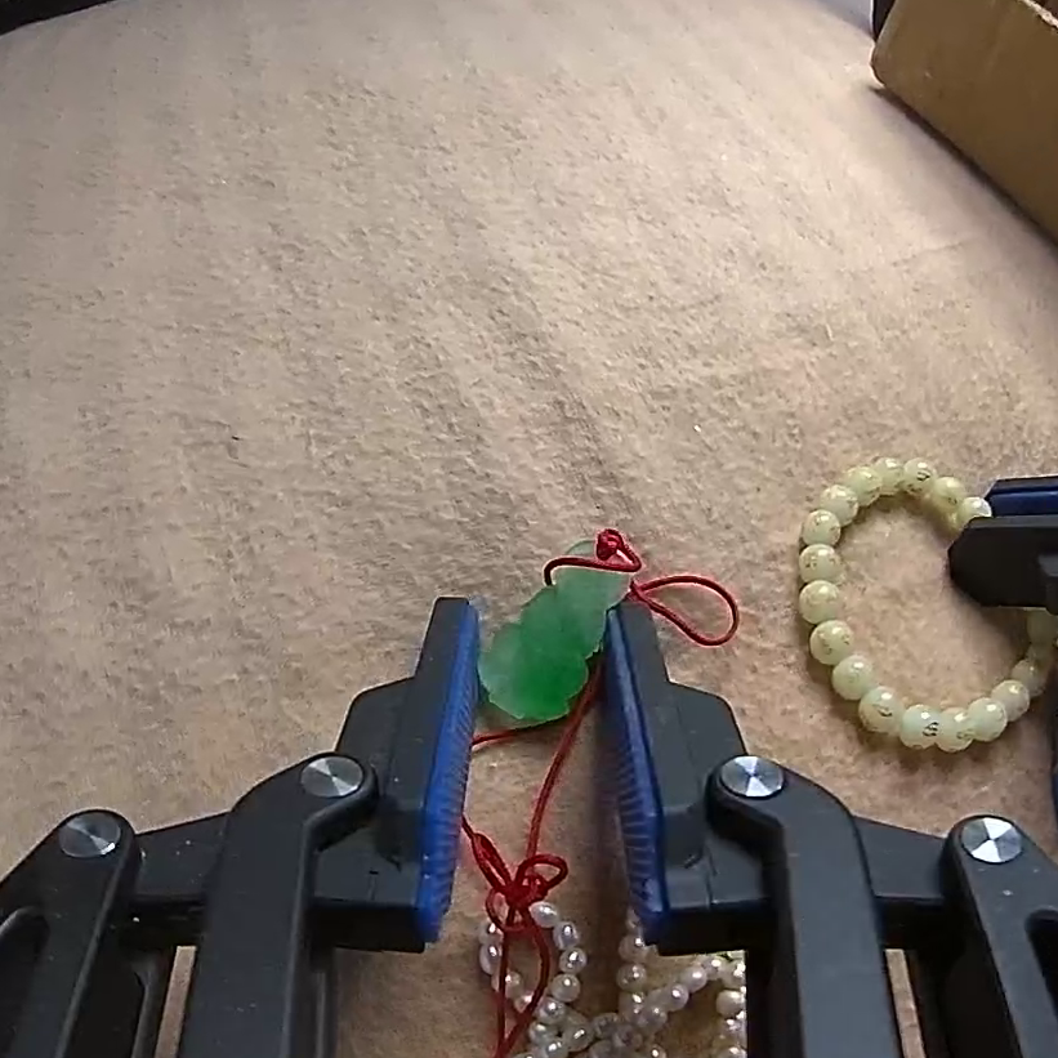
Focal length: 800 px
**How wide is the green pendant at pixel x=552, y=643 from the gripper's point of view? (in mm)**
15 mm

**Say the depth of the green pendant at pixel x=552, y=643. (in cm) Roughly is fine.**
12 cm

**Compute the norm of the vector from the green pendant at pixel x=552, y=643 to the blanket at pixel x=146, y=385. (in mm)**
91 mm

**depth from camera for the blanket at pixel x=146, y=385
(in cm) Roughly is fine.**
14 cm

